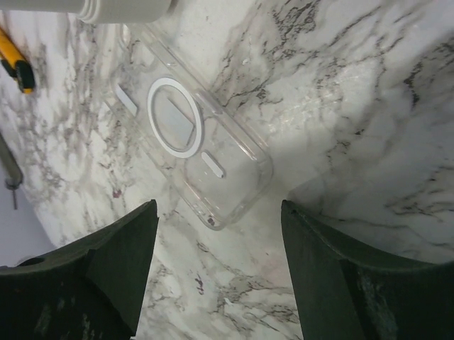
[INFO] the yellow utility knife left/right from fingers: left 9.6 inches
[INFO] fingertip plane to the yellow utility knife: 8.9 inches
